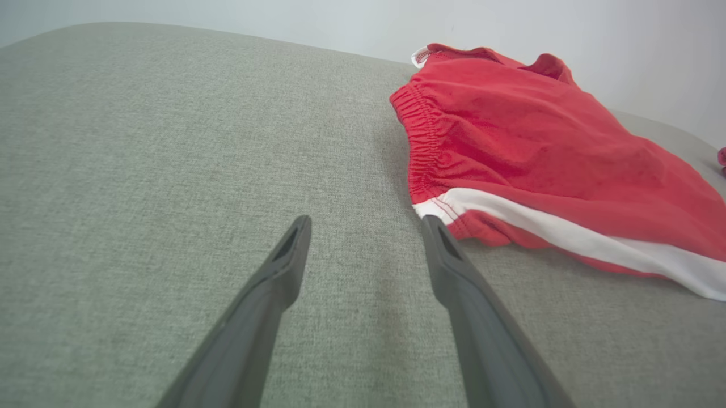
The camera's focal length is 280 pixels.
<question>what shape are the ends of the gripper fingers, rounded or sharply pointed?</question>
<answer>rounded</answer>
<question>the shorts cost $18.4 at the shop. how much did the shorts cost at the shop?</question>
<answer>$18.4</answer>
<question>Give me the depth of the surface at [628, 148]. Measure in centimetres. Round it.</question>
<answer>17</answer>
<question>Is the surface at [552, 303] less than 8.1 centimeters from the camera?</question>
<answer>no</answer>
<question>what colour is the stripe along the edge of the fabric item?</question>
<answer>white</answer>
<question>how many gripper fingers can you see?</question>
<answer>there are two gripper fingers.</answer>
<question>Range to the surface at [522, 171] (centimetres)? Round it.</question>
<answer>16</answer>
<question>As seen in the photo, which lies farther from the camera: the surface at [207, 368] or the spot near [539, 142]?</question>
<answer>spot near [539, 142]</answer>
